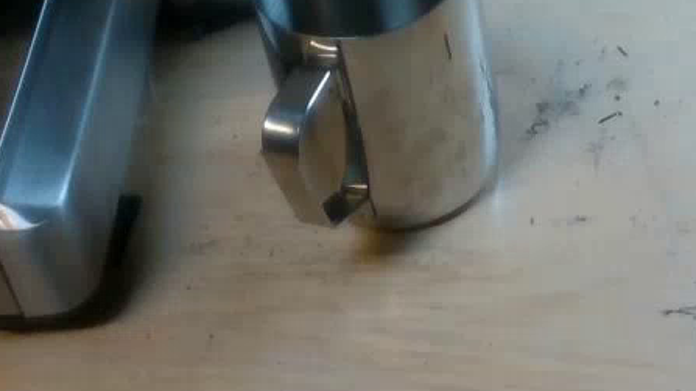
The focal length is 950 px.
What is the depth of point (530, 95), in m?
0.396
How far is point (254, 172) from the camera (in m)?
0.393
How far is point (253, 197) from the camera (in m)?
0.385
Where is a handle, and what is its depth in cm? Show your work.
Pixel: (313, 151)
Edge pixels: (288, 76), (336, 223)
Apparent span = sqrt((336 - 288)^2 + (223 - 76)^2) = 155 px
Real span ≈ 5.3 cm
Depth = focal length * real span / apparent span = 950 * 5.3 / 155 = 32.5 cm
